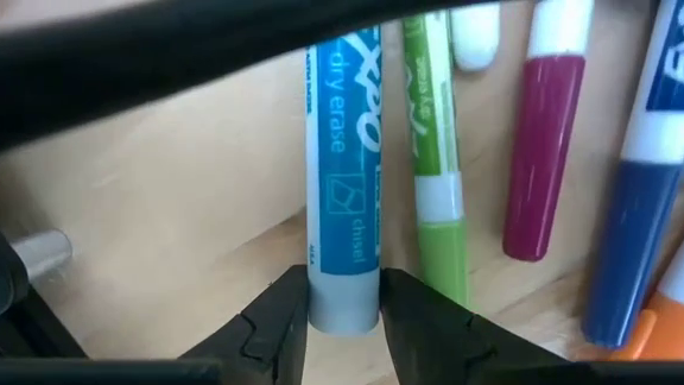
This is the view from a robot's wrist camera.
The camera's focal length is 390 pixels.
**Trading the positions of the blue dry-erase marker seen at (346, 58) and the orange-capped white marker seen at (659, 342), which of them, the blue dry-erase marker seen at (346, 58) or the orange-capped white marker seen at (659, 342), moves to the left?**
the orange-capped white marker

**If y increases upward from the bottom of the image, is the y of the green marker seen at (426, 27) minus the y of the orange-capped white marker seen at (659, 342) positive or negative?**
positive

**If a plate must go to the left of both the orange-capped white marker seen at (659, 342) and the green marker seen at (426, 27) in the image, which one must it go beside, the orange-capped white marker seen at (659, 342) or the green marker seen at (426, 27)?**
the green marker

